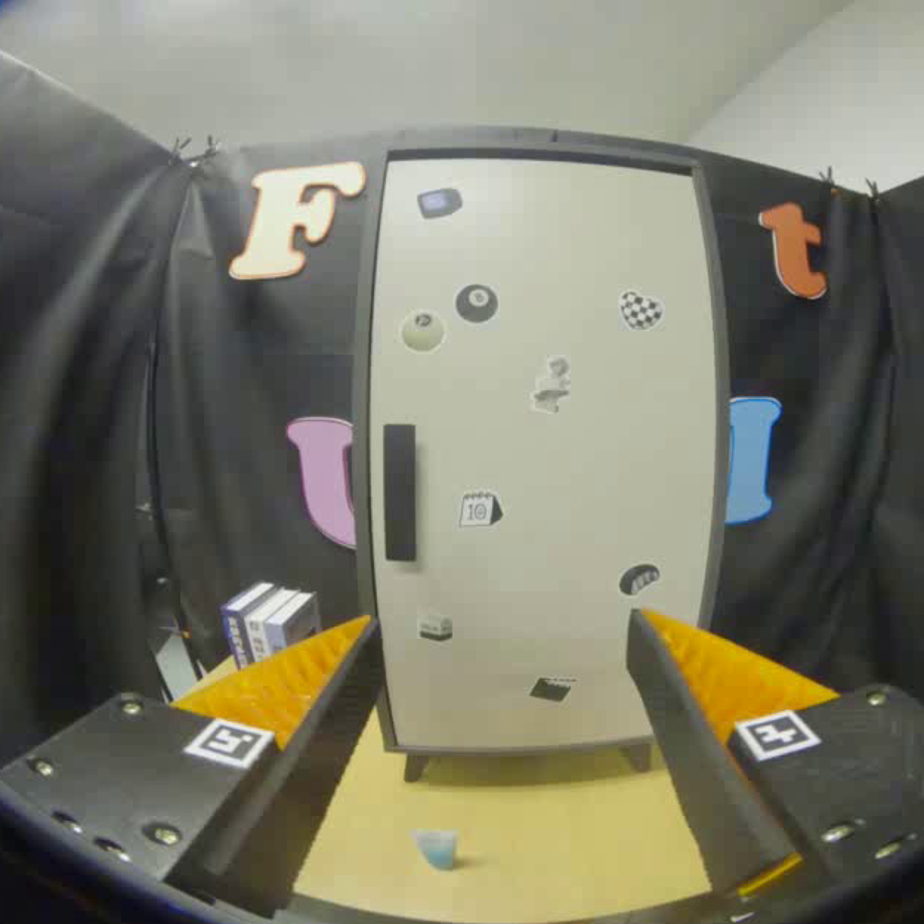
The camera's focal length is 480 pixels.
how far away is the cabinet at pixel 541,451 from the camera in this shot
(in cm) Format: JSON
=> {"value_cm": 43.4}
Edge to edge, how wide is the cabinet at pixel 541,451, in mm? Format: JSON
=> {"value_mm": 340}
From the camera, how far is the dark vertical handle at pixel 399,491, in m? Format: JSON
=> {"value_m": 0.417}
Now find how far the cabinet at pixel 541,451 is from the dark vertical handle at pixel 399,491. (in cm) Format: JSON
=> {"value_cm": 13.3}
